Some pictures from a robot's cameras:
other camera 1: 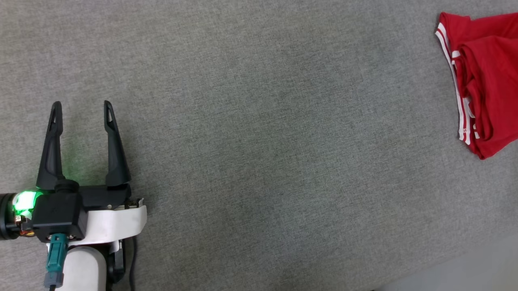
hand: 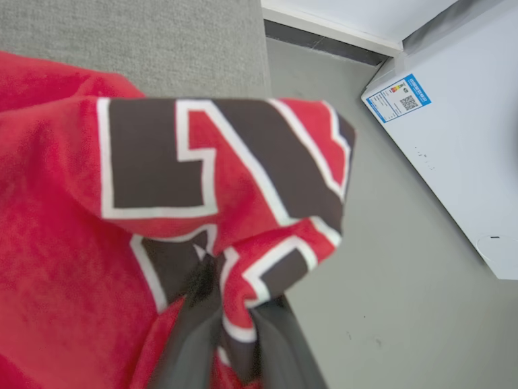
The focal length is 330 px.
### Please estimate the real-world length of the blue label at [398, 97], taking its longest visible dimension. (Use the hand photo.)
4 inches

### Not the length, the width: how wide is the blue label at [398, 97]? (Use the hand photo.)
3 inches

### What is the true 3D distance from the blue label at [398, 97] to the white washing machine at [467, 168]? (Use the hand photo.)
9 inches

